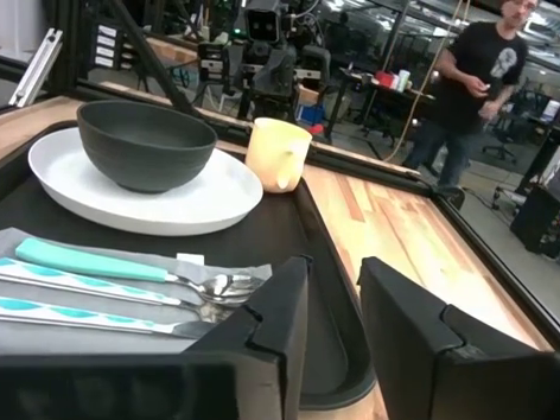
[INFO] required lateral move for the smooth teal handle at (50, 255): Left.
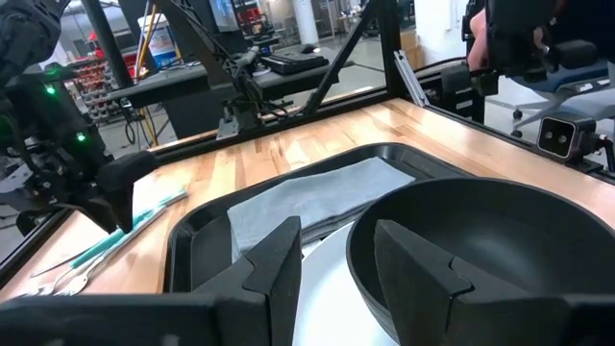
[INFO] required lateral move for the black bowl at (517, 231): Right.
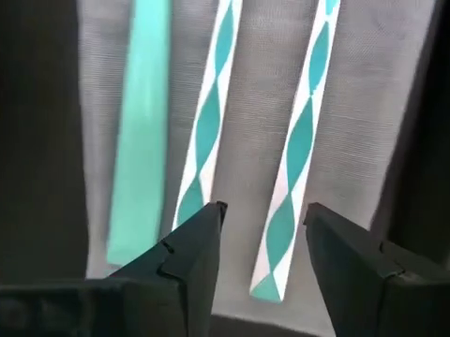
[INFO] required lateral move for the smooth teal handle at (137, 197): Left.
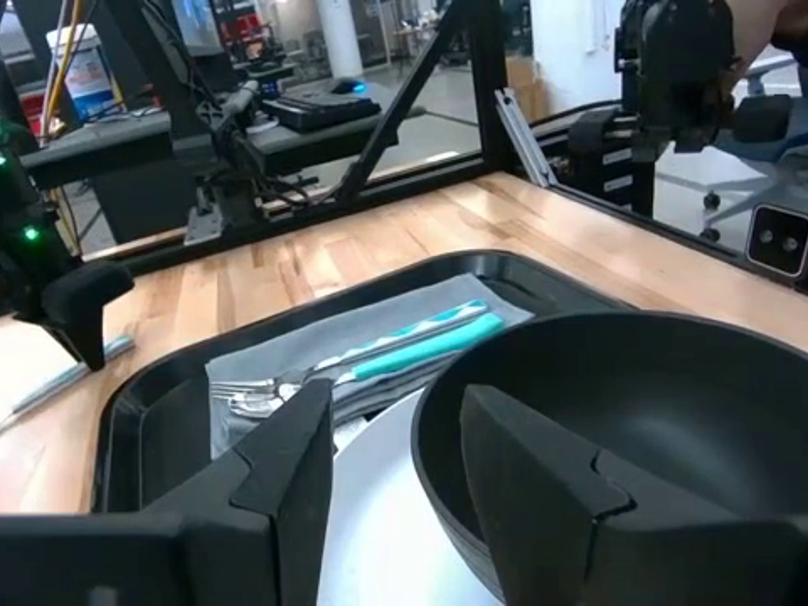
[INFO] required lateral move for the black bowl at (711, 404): Right.
